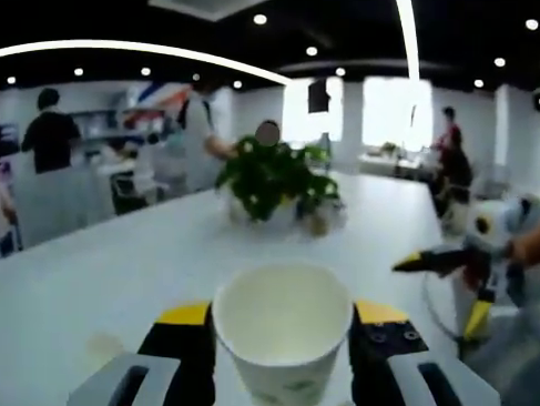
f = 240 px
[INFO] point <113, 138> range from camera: 156 inches
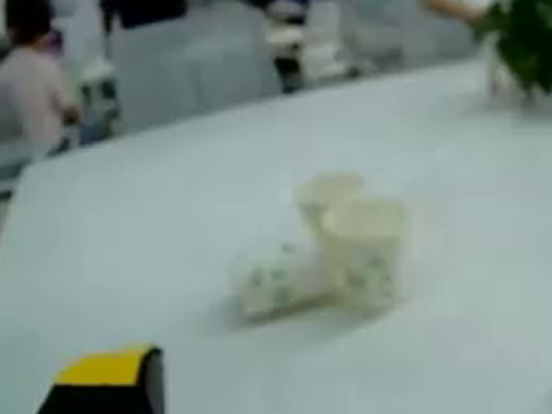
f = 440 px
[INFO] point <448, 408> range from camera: 10 inches
